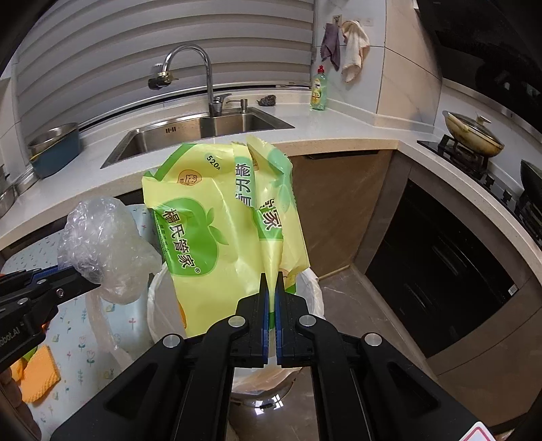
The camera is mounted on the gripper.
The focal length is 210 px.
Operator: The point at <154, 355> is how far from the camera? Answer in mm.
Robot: 54 millimeters
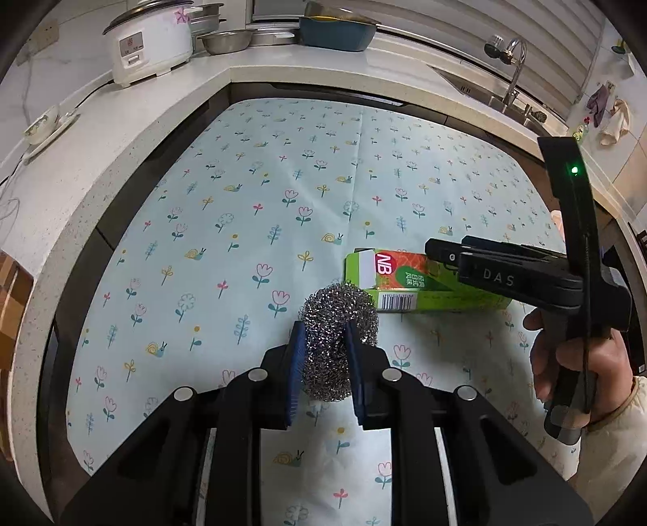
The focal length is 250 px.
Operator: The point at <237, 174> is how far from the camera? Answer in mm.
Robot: 285 millimeters
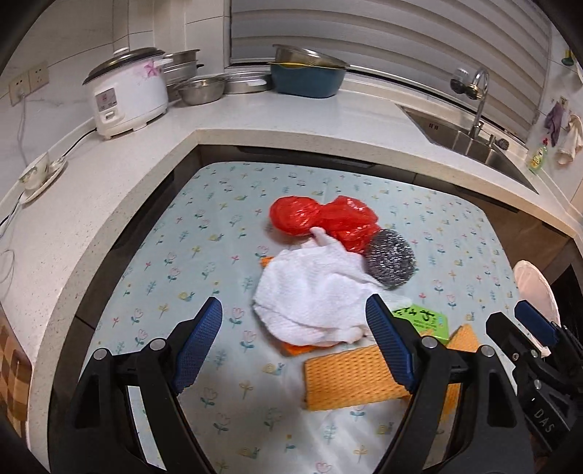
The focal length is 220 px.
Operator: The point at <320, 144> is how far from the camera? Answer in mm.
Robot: 415 millimeters
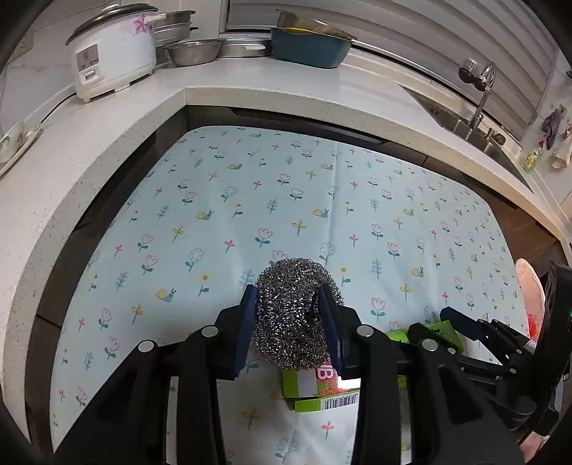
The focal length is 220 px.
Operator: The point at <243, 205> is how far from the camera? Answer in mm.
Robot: 250 millimeters
